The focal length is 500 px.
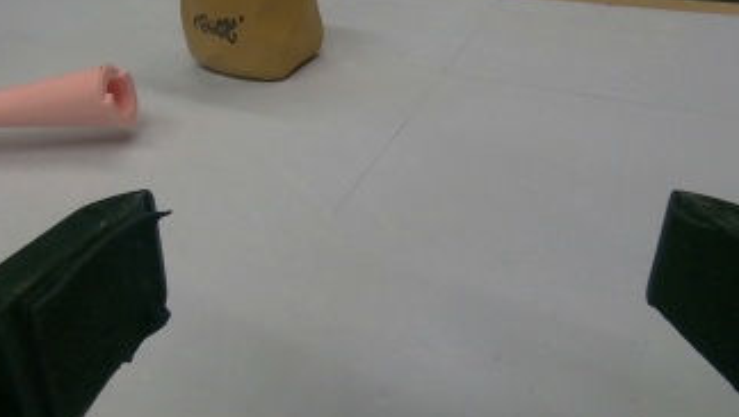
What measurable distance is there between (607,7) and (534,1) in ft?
0.172

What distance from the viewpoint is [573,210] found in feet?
0.642

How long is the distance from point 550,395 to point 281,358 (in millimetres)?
78

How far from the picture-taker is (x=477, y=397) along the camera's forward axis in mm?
140

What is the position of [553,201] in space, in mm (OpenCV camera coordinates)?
(74, -3, 200)

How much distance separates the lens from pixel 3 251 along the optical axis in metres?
0.189

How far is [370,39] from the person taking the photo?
1.086 feet

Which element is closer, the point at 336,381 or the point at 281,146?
the point at 336,381

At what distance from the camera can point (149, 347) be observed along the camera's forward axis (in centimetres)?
15.5

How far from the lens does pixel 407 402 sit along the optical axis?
5.49 inches

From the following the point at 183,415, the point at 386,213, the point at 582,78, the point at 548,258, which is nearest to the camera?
the point at 183,415

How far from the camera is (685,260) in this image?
0.271 ft

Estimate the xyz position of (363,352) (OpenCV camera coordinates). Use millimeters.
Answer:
(-2, 44, 152)

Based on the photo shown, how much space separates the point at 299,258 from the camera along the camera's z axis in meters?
0.182

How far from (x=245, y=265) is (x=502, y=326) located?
0.300 ft

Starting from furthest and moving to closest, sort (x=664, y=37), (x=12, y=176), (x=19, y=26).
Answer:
1. (x=19, y=26)
2. (x=664, y=37)
3. (x=12, y=176)

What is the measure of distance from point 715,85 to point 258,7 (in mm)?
251

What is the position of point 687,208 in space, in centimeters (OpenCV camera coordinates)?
(5.2, 0.0, 8.2)

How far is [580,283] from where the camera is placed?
0.554 feet

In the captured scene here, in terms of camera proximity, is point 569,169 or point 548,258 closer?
point 548,258

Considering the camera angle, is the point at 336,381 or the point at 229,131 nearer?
the point at 336,381

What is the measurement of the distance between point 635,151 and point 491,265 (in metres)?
0.101

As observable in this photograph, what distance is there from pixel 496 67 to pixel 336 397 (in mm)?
221
